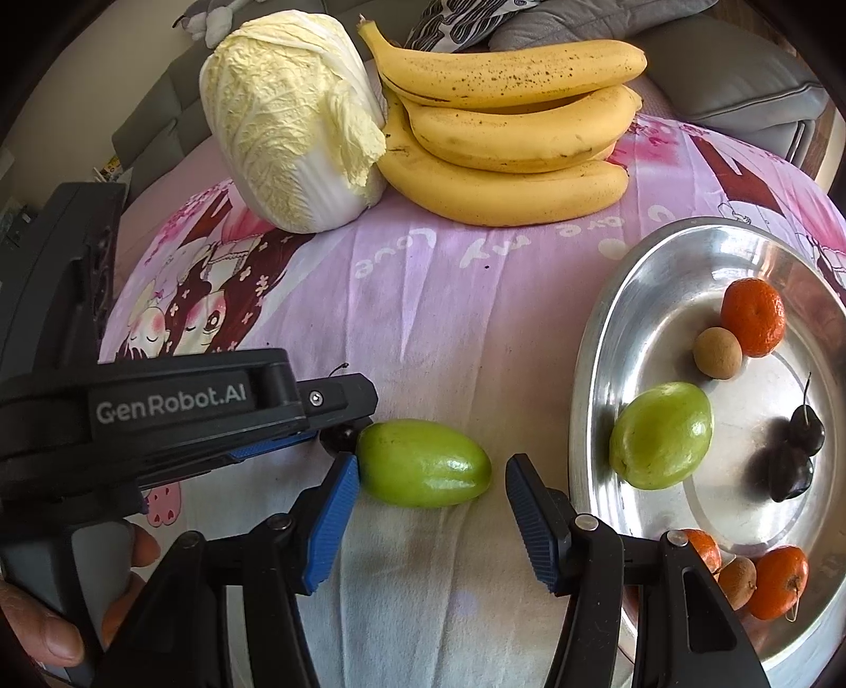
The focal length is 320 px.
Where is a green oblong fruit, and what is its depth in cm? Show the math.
Pixel: (423, 463)
Endpoints: (423, 420), (423, 507)
Size in the image = 507 - 420 = 87 px
Physical size ≈ 3.4 cm
Depth = focal length * physical size / size in the image = 320 * 3.4 / 87 = 12.5 cm
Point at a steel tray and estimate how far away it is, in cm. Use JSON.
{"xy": [598, 371], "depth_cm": 11.0}
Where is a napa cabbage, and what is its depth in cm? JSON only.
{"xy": [291, 122], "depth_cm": 12.1}
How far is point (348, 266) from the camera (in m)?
0.201
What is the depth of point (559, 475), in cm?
12.5
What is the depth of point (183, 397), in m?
0.052
